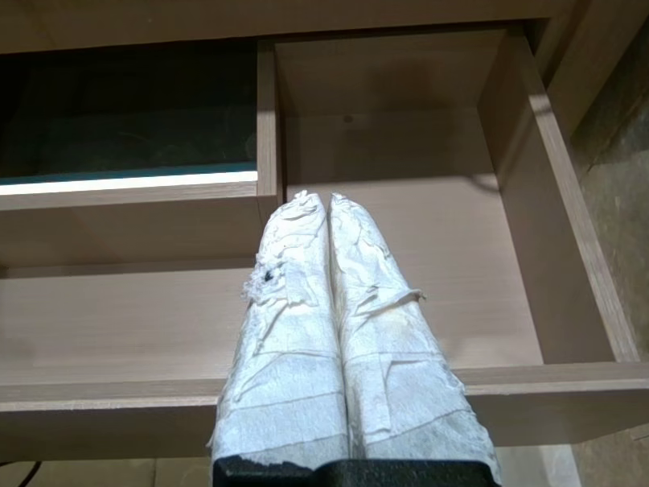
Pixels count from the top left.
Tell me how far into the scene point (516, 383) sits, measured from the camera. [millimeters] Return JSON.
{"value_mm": 317}
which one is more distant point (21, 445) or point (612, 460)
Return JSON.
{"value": "point (612, 460)"}
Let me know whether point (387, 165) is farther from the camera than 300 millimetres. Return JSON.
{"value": true}
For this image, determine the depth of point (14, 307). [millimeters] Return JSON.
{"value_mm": 538}
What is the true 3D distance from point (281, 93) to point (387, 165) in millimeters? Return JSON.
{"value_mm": 156}
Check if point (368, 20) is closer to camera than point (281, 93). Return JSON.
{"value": true}
